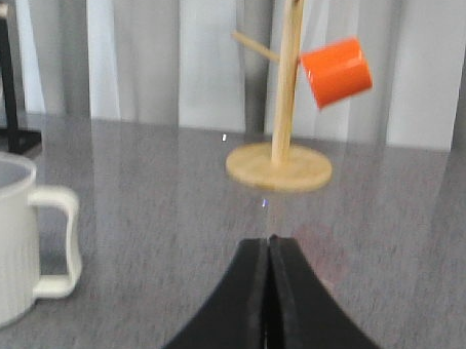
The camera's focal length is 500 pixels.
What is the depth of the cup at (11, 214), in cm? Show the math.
True span ≈ 11.2 cm
Endpoints: (11, 155), (11, 321)
Span in the image = 321 - 155 = 166 px
Distance from the camera = focal length × true span / span in the image = 500 × 11.2 / 166 = 33.7 cm
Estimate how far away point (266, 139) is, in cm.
74.3
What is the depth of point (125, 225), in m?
0.472
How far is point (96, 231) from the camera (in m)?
0.459
